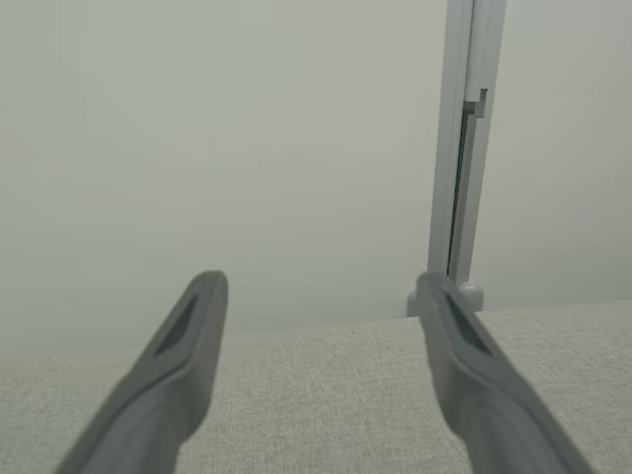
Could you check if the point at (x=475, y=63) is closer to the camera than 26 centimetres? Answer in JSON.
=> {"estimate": false}
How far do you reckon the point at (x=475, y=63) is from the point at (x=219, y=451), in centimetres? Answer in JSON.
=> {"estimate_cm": 52}
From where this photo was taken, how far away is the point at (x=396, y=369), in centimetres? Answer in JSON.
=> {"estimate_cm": 32}
